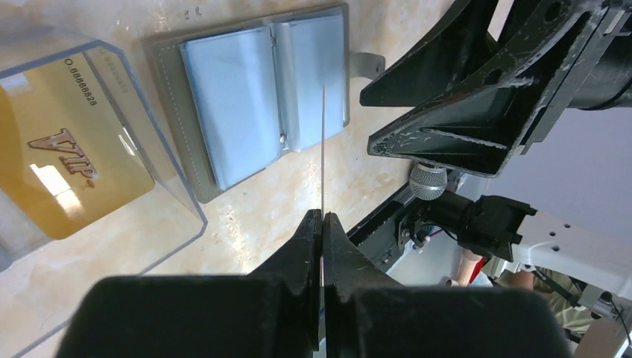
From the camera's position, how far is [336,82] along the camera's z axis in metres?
0.262

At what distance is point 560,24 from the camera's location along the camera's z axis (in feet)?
0.427

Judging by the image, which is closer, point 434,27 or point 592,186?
point 434,27

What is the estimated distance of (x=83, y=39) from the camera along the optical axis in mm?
148

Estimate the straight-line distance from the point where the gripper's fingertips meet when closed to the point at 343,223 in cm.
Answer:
23.9

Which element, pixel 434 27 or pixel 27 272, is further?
pixel 434 27

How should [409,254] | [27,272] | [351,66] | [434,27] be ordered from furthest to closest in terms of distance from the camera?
[409,254]
[351,66]
[434,27]
[27,272]

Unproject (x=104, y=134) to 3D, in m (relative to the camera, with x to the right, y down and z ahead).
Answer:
(-0.112, -0.023, 0.165)

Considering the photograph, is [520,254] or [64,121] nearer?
[64,121]

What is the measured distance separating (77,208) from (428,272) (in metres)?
0.700

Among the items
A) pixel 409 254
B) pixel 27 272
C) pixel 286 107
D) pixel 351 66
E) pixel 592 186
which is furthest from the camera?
pixel 592 186

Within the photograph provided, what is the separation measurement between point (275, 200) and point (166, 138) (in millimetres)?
113

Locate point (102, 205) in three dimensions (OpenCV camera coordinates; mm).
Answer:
(-118, 14, 171)

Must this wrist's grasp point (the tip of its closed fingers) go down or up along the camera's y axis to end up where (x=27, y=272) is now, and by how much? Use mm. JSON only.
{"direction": "down", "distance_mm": 30}

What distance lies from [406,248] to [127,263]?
0.447 m

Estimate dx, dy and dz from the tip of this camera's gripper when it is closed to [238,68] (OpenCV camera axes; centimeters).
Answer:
(-5.0, -8.6, 4.4)

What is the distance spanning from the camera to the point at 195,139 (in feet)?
0.639

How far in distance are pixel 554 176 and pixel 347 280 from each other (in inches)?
30.58

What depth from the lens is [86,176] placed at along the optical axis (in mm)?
161

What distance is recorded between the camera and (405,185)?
1.540 ft

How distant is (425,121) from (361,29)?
139mm

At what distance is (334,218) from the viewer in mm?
130

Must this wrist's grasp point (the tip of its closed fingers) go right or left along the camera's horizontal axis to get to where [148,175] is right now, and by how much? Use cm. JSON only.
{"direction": "left", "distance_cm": 10.4}

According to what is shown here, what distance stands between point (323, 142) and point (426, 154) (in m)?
0.117

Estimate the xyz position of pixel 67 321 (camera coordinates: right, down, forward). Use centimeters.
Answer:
(-15.3, 8.6, 19.2)

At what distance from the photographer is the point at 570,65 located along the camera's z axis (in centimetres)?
14.1

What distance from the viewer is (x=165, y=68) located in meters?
0.165
